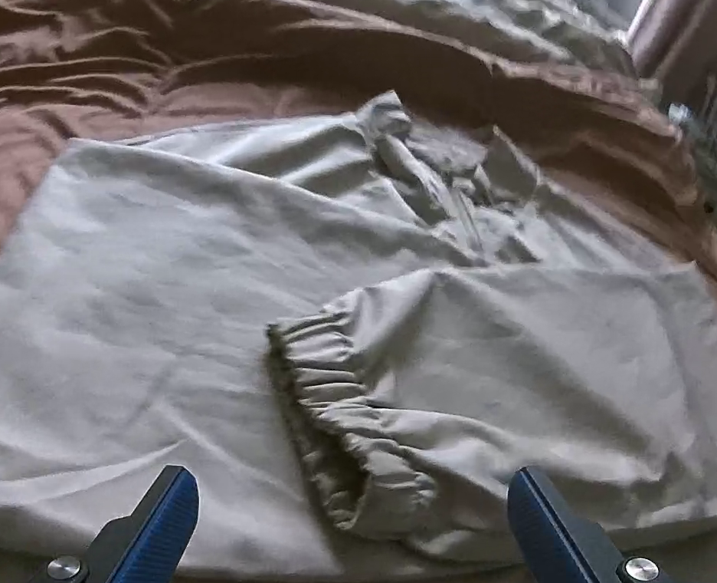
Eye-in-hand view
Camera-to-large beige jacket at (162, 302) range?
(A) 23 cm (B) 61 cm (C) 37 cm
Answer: (A) 23 cm
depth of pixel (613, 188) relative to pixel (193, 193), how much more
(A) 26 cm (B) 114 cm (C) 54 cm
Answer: (A) 26 cm
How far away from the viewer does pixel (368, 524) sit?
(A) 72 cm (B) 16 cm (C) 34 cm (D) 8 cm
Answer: (B) 16 cm
